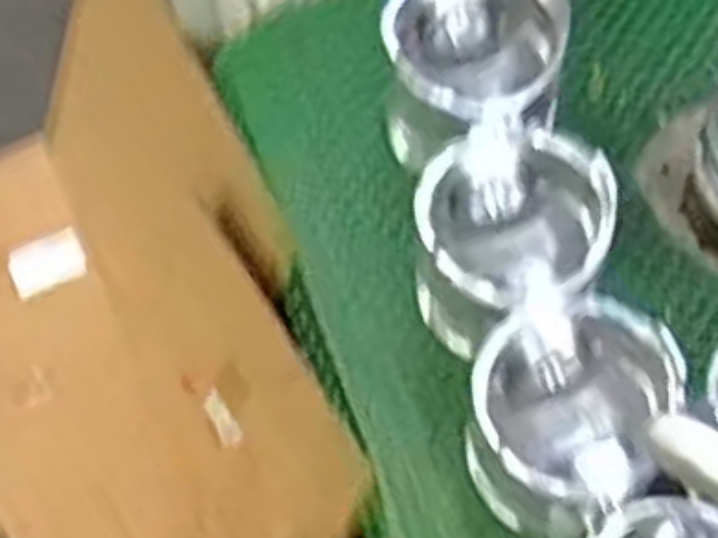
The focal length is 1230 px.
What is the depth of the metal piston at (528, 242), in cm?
59.5
